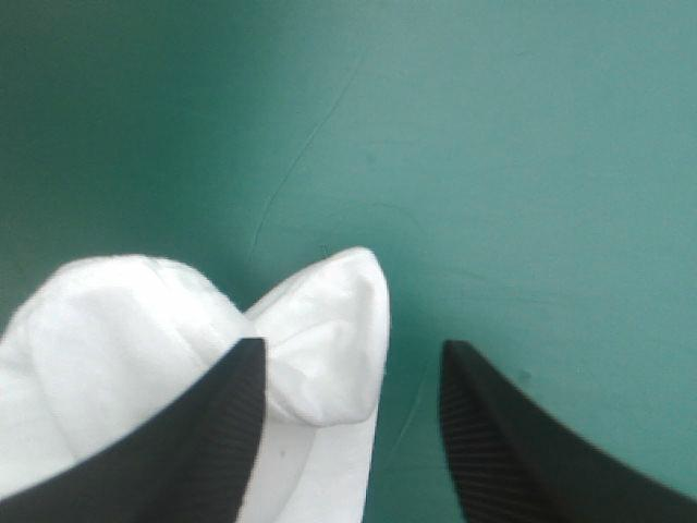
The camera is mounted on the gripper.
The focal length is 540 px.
The depth of the spot at (689,202) minus the depth of the spot at (303,352) comes out to 3.5 centimetres.
Going straight from the spot at (689,202) to the spot at (386,506) covers 13.9 centimetres.
Depth-wise, of the spot at (209,129) and the spot at (469,482), the nearer is the spot at (469,482).
Measured from the camera, the spot at (660,85) is 17.6 centimetres away.
The camera sees the spot at (479,240) at a depth of 17.7 centimetres.
